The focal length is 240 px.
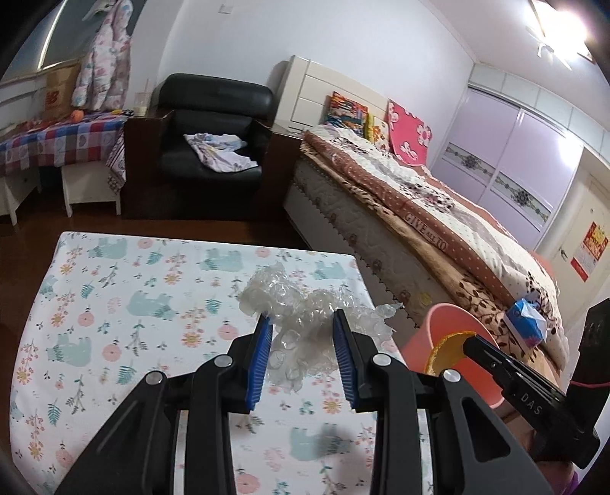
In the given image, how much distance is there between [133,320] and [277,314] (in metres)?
0.202

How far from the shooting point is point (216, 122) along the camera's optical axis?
124.4cm

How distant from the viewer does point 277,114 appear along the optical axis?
1.481 m

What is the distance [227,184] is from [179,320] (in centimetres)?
97.3

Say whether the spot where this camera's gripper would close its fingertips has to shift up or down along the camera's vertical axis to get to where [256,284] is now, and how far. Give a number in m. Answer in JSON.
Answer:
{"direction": "up", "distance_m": 0.020}

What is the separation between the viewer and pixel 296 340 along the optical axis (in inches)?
5.00

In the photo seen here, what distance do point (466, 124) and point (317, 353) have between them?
3476 mm

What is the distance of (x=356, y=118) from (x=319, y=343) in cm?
195.5

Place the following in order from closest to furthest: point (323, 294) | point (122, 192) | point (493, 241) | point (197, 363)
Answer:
1. point (323, 294)
2. point (197, 363)
3. point (493, 241)
4. point (122, 192)

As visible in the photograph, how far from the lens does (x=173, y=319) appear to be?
0.235 meters

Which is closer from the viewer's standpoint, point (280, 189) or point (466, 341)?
point (466, 341)

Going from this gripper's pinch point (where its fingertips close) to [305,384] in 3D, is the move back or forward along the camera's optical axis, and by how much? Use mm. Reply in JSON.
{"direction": "forward", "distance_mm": 99}

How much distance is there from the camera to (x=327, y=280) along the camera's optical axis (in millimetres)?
381

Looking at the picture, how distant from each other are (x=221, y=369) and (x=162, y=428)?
0.030 meters

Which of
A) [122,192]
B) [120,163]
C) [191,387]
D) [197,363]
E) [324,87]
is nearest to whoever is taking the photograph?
[191,387]

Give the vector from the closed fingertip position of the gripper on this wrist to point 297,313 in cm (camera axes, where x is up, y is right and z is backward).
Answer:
(0.4, -0.3, 0.3)

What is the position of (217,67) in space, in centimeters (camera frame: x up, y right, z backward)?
(135.6, -61.0, -116.7)

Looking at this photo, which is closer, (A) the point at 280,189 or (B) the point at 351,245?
(B) the point at 351,245

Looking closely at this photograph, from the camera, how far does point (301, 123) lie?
1.594m

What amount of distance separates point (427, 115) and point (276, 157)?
2187 millimetres

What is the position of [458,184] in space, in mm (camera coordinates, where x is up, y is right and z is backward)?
(951, 2004, -2448)

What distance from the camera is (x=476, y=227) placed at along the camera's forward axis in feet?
2.112

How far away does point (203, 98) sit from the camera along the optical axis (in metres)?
1.154

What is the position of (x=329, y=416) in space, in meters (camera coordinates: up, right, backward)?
(-0.166, 0.028, -0.205)

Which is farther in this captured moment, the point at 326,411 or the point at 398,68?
the point at 398,68

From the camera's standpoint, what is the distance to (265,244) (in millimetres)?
1246

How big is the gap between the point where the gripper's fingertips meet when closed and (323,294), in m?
0.020
